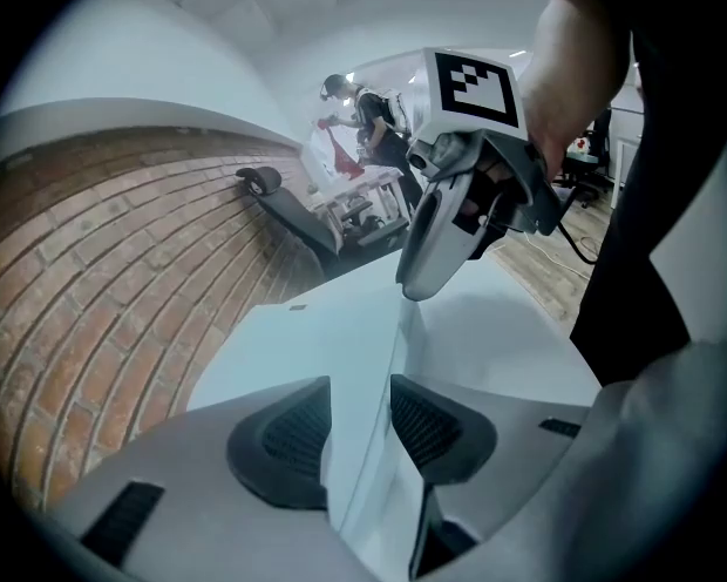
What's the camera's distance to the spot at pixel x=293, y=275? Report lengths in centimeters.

85.1 centimeters

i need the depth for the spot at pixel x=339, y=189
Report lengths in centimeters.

133.4 centimeters

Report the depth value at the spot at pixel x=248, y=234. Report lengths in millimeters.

620 millimeters

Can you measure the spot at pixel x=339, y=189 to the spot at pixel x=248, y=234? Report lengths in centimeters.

97.7 centimeters

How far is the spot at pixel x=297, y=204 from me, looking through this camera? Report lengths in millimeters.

887 millimeters

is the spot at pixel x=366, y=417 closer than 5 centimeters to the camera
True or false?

False

